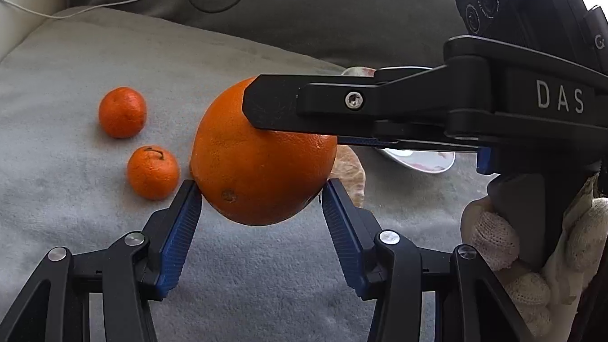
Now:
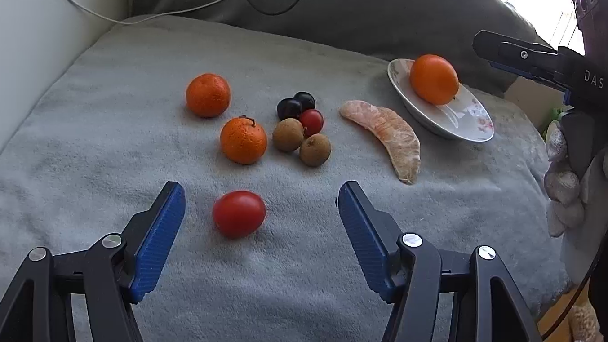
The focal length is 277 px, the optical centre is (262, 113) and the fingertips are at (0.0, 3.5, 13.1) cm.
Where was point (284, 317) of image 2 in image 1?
out of view
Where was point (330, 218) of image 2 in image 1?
[247, 268]
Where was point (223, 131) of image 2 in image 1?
[129, 162]
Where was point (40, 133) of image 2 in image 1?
out of view
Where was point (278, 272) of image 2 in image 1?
[183, 328]
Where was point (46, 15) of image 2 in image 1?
out of view
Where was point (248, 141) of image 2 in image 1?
[153, 178]
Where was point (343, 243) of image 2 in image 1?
[259, 298]
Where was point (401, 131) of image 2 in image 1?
[345, 161]
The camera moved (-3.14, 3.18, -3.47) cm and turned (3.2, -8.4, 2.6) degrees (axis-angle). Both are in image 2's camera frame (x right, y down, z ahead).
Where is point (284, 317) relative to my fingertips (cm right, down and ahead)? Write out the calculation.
Match in image 1: out of view, so can't triangulate
Estimated depth ≈ 12.4 cm
Right of the camera ≈ 1.3 cm
Down from the camera ≈ 11.4 cm
From the fingertips = (right, down, depth) - fingertips = (1.3, 11.4, 12.4) - (0.0, 3.5, 13.1) = (1.3, 7.9, -0.7) cm
Is that point where the fingertips would close? no
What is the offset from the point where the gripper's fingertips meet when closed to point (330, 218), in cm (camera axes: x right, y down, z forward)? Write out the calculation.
Match in image 1: (247, 268)
Lens distortion: too large to triangulate
Estimated depth ≈ 18.5 cm
Right of the camera ≈ 4.9 cm
Down from the camera ≈ 7.6 cm
From the fingertips = (right, down, depth) - fingertips = (4.9, 7.6, 18.5) - (0.0, 3.5, 13.1) = (4.9, 4.1, 5.4) cm
Is that point where the fingertips would close? no
